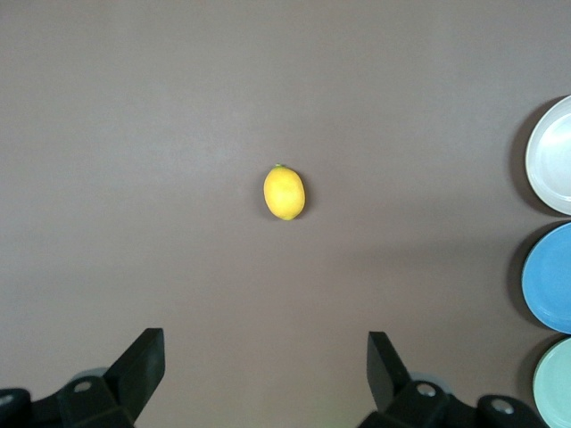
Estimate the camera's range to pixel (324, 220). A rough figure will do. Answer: Looks like 60 cm.
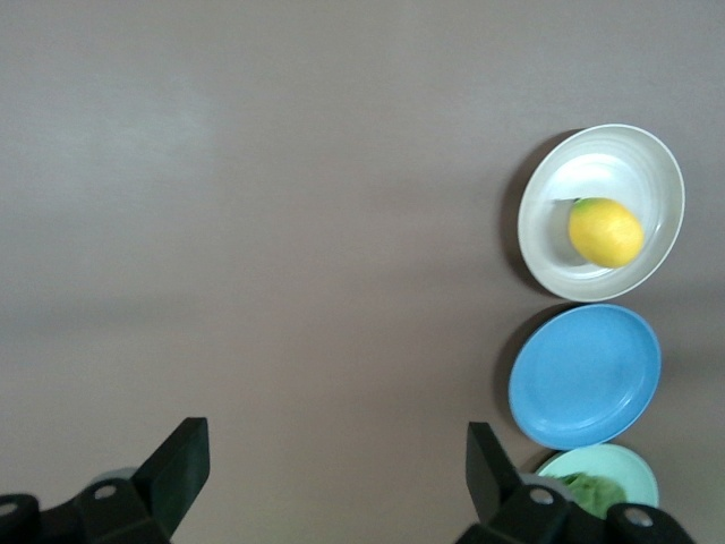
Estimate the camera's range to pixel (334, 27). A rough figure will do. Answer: Looks like 43 cm.
